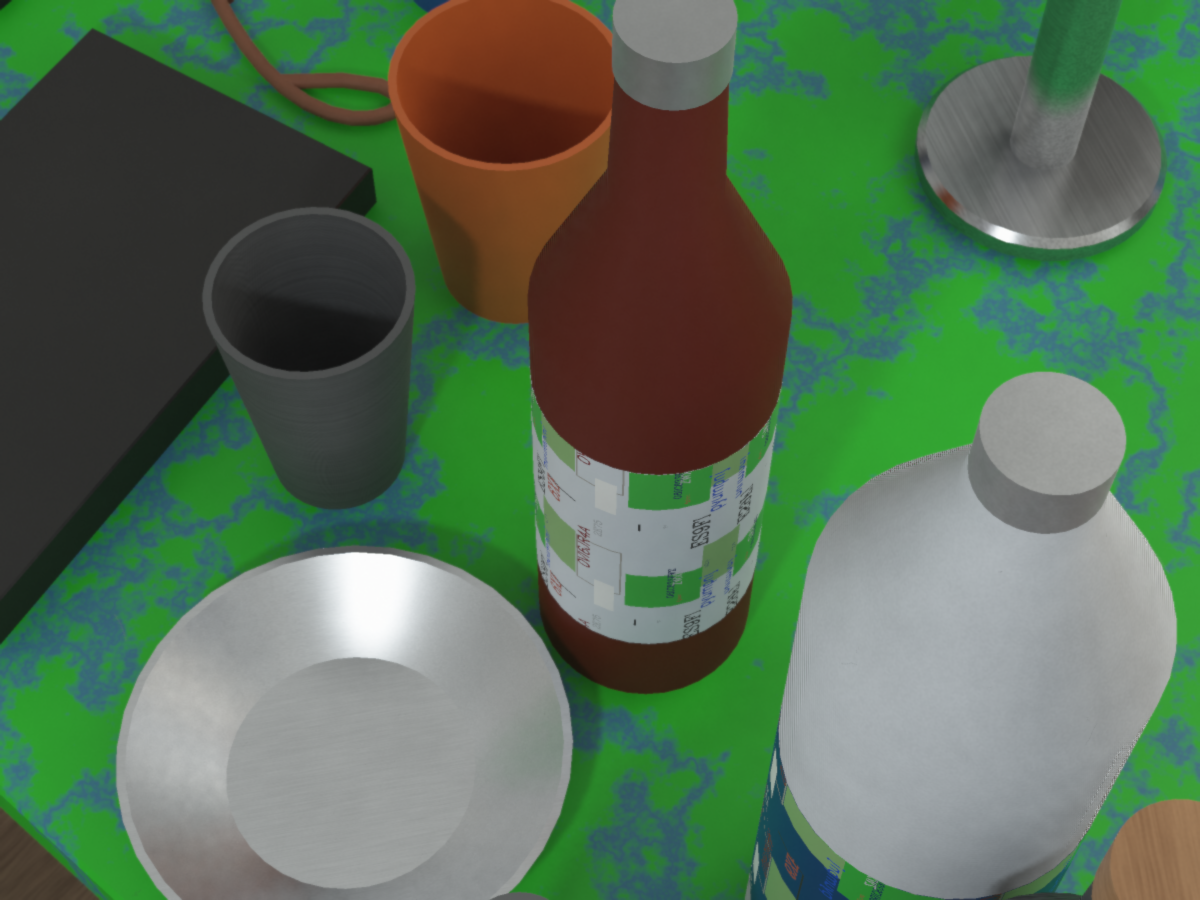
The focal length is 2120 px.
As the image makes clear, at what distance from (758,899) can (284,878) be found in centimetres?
16.4

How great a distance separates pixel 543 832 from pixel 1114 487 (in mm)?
258

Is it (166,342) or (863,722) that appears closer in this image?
(863,722)

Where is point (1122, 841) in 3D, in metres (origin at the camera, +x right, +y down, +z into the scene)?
(0.099, 0.074, 0.399)

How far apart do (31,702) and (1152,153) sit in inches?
19.10

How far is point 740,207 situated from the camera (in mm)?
572

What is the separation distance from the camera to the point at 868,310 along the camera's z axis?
32.76 inches

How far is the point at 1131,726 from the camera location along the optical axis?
484 mm

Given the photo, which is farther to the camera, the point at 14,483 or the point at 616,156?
the point at 14,483

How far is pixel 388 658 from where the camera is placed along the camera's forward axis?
746 mm

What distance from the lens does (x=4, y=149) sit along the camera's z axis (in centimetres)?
84.2

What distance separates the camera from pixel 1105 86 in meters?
0.875

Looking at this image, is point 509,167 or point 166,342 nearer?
point 509,167

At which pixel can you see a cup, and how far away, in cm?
(318, 321), 76.9 cm

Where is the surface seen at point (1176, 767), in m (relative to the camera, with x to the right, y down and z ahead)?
(0.199, 0.110, 0.732)

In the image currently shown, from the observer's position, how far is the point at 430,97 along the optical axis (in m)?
0.787

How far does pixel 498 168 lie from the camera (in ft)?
2.388

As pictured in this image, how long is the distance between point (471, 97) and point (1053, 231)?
235 mm
